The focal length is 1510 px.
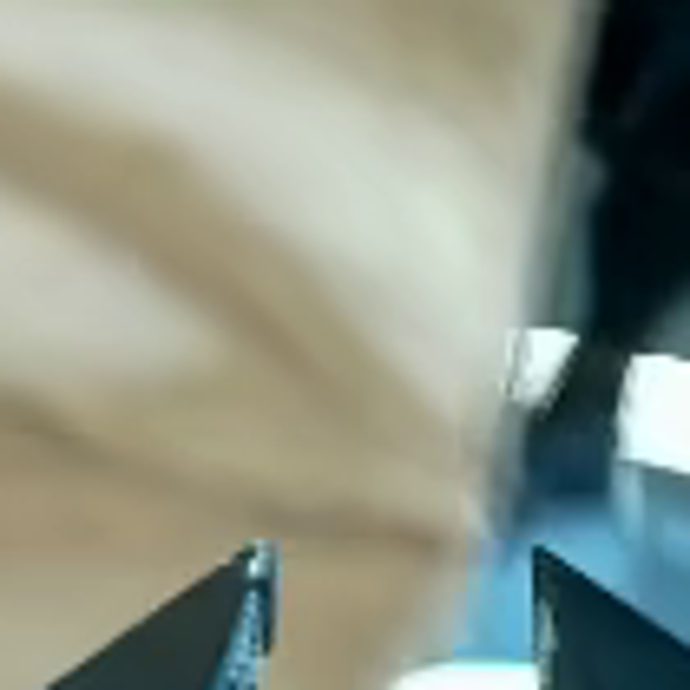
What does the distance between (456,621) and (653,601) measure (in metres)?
0.036

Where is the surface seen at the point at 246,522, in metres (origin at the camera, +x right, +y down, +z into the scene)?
(-0.018, 0.032, 0.272)

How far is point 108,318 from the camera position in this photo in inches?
10.09

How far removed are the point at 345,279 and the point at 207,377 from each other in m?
0.031

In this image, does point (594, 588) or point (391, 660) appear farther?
point (391, 660)

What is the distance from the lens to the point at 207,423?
0.864ft

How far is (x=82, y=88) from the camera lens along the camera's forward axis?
237 mm

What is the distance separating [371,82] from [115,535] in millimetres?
100

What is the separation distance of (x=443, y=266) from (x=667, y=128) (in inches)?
1.62

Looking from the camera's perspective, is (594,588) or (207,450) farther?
(207,450)

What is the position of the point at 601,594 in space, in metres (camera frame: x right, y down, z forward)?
(0.026, 0.025, 0.151)

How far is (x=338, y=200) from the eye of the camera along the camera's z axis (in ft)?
0.786

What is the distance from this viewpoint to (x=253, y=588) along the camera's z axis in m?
0.152

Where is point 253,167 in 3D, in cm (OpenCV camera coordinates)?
(-1.4, -2.8, 23.8)

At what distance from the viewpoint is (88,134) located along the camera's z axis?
0.789 ft

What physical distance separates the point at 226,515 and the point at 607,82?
103 millimetres

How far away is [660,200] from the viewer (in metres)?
0.234

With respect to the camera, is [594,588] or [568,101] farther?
[568,101]

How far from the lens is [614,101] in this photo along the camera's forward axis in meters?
0.228

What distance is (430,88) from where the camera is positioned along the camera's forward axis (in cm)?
23.0
